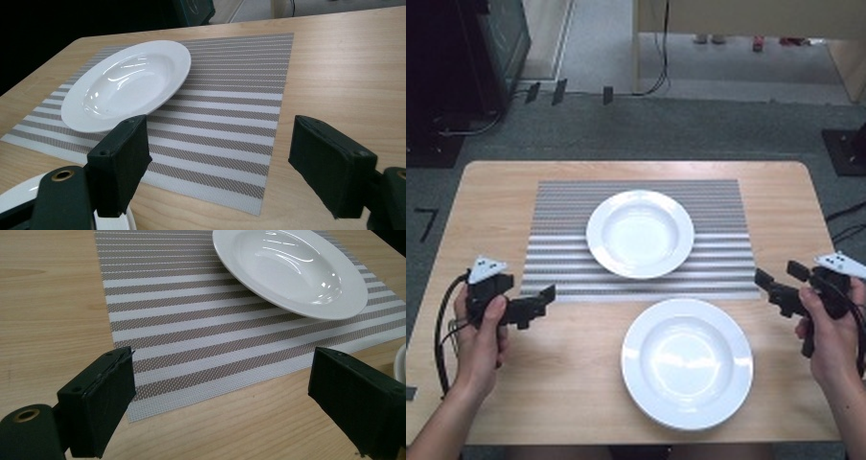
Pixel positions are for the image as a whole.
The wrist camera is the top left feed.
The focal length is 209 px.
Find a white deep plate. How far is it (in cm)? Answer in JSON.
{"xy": [126, 83], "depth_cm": 36.6}
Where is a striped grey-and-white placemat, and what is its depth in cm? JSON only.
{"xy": [230, 125], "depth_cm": 25.0}
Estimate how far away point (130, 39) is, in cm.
52.1
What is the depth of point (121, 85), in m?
0.366
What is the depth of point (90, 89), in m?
0.345
